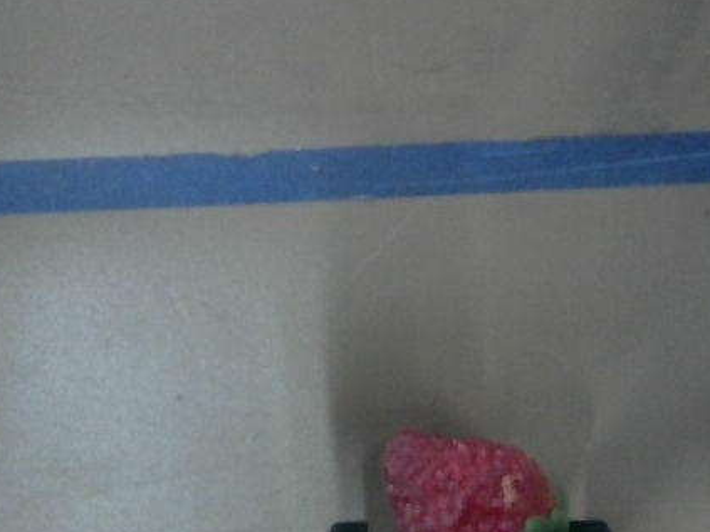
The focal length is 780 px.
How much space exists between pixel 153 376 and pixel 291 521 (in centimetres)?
4.1

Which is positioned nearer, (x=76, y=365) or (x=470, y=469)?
(x=470, y=469)

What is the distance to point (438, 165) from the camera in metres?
0.15

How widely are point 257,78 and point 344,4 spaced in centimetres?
2.1

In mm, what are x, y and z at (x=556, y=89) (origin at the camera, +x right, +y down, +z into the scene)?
(38, -33, 145)

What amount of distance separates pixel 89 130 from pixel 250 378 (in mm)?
56

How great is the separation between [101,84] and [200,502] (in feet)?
0.28

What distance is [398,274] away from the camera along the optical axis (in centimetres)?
15.2

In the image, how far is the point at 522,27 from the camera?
0.472ft

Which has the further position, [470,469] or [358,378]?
[358,378]

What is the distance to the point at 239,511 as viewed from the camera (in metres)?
0.16

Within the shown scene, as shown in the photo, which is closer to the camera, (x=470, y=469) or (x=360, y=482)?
(x=470, y=469)

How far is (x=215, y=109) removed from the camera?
0.15 m

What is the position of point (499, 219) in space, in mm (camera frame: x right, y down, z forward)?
(28, -9, 150)

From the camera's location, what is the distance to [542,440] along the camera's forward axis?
0.516 feet

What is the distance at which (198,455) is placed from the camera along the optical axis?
16.0 cm

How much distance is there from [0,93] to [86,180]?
0.02 m

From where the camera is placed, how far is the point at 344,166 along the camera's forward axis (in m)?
0.15

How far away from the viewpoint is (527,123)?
14.7cm

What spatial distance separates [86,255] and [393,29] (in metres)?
0.07

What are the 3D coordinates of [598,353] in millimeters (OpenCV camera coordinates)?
(49, 18, 154)
